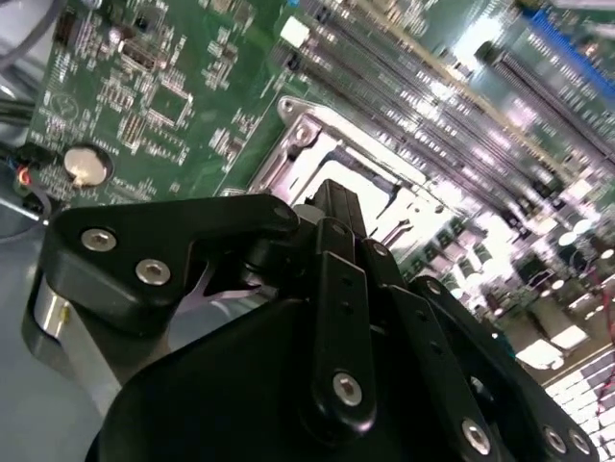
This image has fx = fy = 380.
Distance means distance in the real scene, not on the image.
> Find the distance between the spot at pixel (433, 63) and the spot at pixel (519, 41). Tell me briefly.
approx 3.6 centimeters
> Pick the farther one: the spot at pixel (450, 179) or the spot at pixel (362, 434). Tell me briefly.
Looks like the spot at pixel (450, 179).
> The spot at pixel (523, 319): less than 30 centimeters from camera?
Yes.
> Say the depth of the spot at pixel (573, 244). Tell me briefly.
Its depth is about 21.3 centimeters.
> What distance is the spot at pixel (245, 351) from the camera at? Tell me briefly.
The camera is 7.2 centimeters from the spot at pixel (245, 351).
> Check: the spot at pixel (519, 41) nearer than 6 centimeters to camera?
No.
